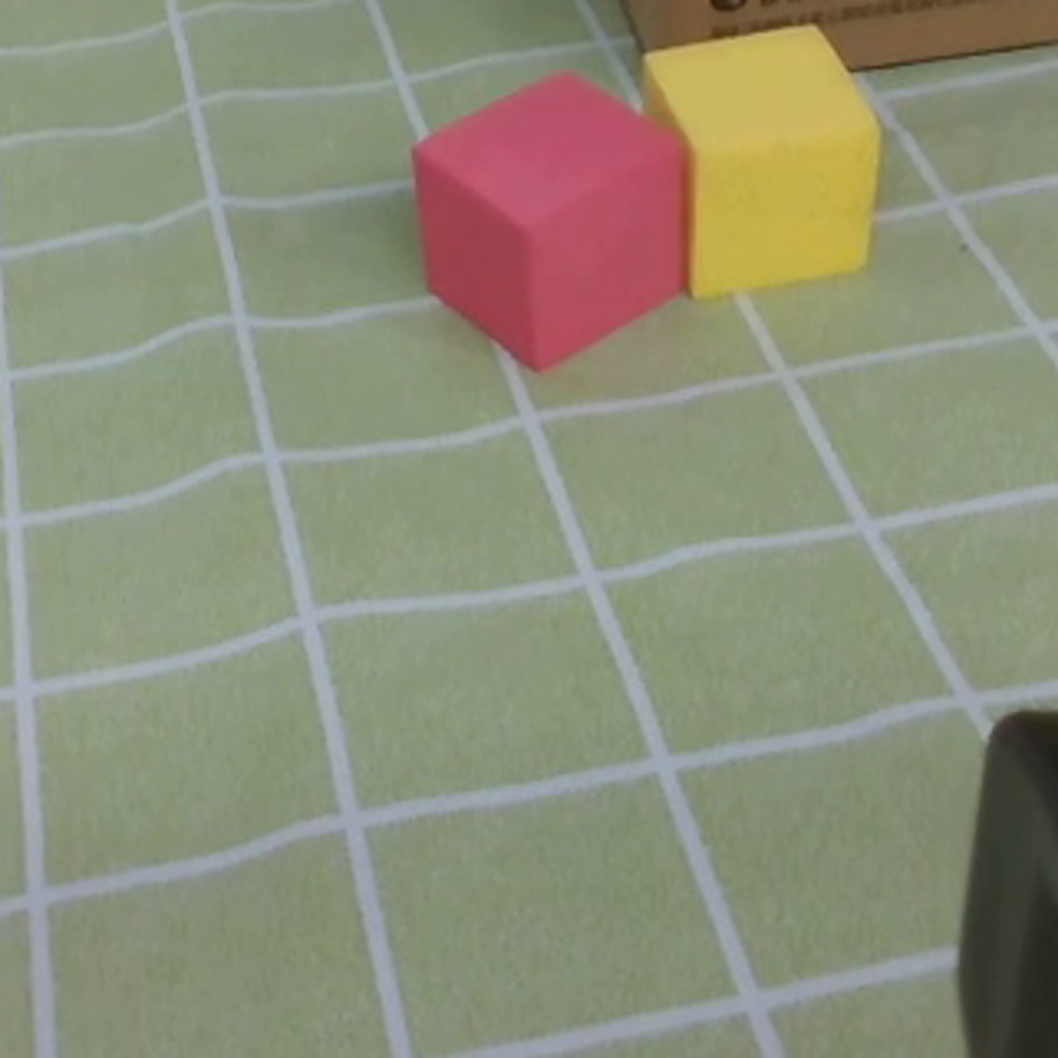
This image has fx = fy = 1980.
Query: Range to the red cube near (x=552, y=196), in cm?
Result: 36.3
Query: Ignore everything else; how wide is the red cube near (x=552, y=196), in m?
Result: 0.058
